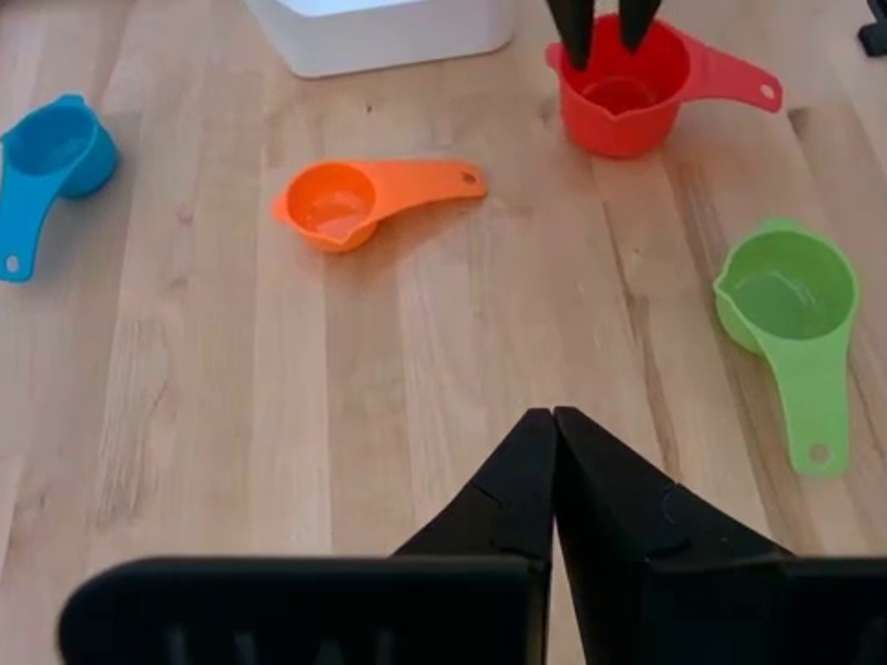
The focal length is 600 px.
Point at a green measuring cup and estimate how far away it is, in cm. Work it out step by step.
Pixel: (786, 285)
Edge pixels: (756, 233), (847, 419)
Size in the image = sqrt((847 - 756)^2 + (419 - 233)^2) = 207 px
True size: about 11.1 cm
Distance from the camera = focal length * true size / size in the image = 600 * 11.1 / 207 = 32.2 cm
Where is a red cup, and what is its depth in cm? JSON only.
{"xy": [621, 95], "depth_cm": 40.7}
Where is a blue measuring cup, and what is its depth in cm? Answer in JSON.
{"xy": [60, 159], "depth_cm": 41.9}
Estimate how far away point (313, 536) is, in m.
0.328
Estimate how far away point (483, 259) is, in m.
0.387
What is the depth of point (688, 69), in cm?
36.7
